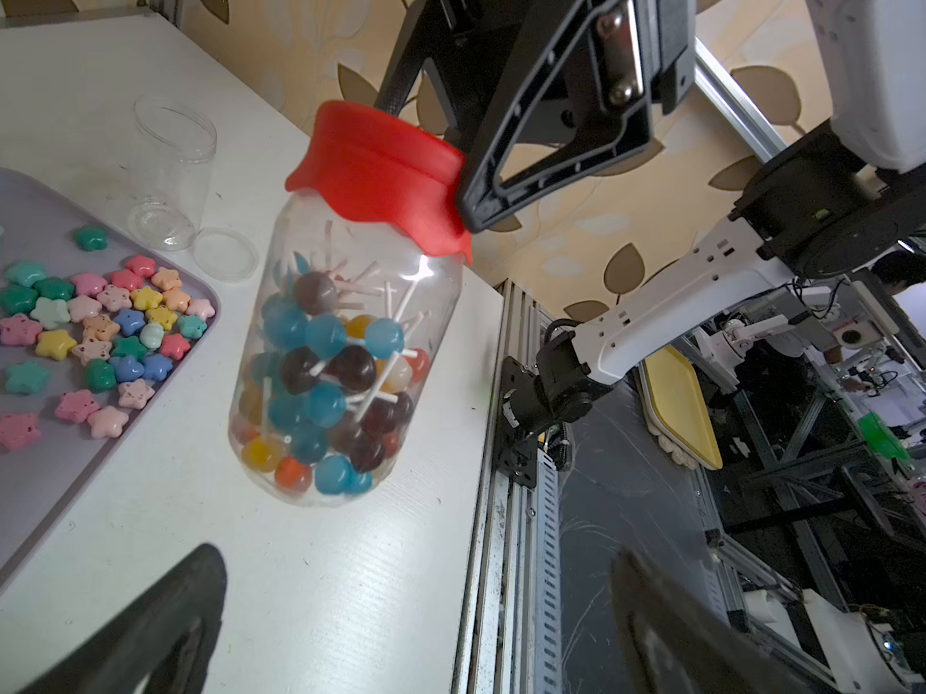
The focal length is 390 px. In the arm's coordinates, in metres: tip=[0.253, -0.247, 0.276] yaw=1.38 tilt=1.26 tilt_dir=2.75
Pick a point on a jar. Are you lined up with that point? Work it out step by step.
Jar: pixel (357, 360)
Spot straight below the gripper: (217, 663)
Gap right in the image ≈ -0.017 m, after correcting for the viewing angle (in raw pixels, the point is right of the landing spot)
Gap up in the image ≈ 0.063 m
Image right, in the arm's axes = (cos(yaw), sin(yaw)) = (cos(1.38), sin(1.38)) = (0.190, 0.982)
Image up, in the arm's axes = (-sin(yaw), cos(yaw)) = (-0.982, 0.190)
Move = gap right × image right + gap up × image up = -0.017 × (0.190, 0.982) + 0.063 × (-0.982, 0.190) = (-0.065, -0.005) m
Goal = tip + move = (0.253, -0.247) + (-0.065, -0.005) = (0.188, -0.252) m
Distance to move = √((-0.065)² + (-0.005)²) = 0.065 m
Lined up (within 0.02 m)? 0.065 ≥ 0.02, so no
